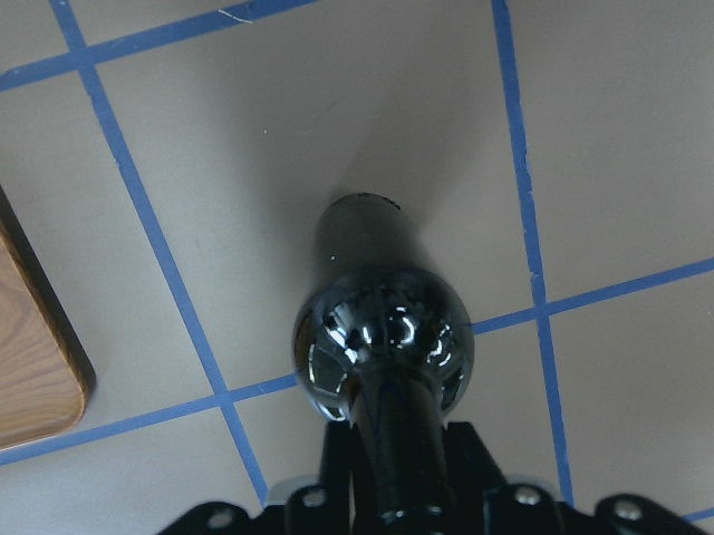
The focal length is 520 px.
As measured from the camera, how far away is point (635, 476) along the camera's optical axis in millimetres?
443

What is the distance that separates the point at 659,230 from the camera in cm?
36.2

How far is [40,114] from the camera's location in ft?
0.987

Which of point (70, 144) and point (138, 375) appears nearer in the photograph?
point (70, 144)

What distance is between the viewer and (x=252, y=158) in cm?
32.0

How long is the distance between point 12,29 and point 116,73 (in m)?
0.057

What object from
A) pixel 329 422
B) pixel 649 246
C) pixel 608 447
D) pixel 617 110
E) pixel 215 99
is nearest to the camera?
pixel 329 422

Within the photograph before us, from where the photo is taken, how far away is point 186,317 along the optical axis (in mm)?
354

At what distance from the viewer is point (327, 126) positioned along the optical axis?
1.042 feet

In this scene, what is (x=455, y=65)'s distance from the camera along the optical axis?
0.311 meters

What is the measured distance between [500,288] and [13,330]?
332mm

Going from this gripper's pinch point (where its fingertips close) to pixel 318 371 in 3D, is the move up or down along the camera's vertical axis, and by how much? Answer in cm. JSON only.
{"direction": "up", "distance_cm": 2.0}

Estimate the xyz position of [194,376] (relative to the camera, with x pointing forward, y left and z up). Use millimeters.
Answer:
(371, 119, -77)

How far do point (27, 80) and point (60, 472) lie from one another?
281mm

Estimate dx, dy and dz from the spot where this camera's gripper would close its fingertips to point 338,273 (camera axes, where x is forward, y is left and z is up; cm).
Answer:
(4.3, 2.1, 5.6)

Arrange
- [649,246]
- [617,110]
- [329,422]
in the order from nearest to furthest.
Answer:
[329,422] → [617,110] → [649,246]

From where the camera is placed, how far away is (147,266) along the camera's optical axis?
33.9cm

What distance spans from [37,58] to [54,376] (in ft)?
0.680

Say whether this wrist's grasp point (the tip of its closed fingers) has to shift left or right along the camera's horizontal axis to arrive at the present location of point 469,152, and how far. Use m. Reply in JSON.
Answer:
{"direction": "right", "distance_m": 0.057}

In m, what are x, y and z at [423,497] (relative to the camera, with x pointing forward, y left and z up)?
(0.117, -0.014, -0.052)

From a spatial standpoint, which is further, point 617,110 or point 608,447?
point 608,447

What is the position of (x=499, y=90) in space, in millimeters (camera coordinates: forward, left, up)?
(319, -86, 110)

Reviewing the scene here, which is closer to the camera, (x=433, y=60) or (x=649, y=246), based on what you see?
(x=433, y=60)

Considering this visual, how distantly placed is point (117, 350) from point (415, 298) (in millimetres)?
259

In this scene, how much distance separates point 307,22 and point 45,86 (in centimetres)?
15.5

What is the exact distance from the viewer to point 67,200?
0.319 meters

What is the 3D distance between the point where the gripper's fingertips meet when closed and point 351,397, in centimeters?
2.3
